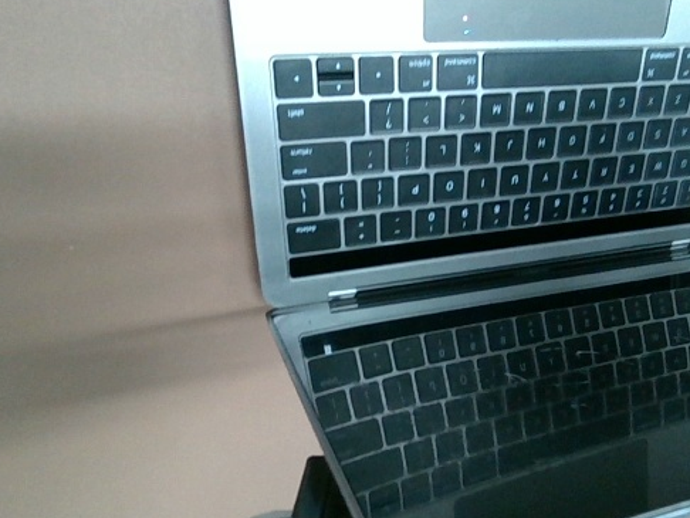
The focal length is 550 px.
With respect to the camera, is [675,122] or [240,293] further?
[675,122]

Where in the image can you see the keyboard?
[504, 168]

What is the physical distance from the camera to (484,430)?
155 mm

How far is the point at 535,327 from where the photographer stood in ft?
0.756

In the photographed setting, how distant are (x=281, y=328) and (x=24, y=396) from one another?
13.5 centimetres

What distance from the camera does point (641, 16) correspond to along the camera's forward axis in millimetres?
276

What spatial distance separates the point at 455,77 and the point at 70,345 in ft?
0.745

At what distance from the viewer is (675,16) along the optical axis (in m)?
0.281

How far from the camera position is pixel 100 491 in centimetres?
30.6

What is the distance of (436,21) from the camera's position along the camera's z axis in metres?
0.253

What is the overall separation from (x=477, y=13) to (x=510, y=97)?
0.143 ft

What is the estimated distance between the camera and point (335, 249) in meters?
0.282

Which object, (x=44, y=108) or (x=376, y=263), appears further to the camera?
(x=376, y=263)

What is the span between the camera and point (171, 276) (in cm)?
27.1

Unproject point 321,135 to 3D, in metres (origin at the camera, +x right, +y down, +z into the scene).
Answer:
(-0.011, -0.057, 0.259)

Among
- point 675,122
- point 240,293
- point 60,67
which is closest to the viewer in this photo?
point 60,67

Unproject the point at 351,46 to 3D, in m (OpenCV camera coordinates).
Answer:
(0.003, -0.094, 0.248)

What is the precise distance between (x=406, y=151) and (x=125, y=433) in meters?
0.211
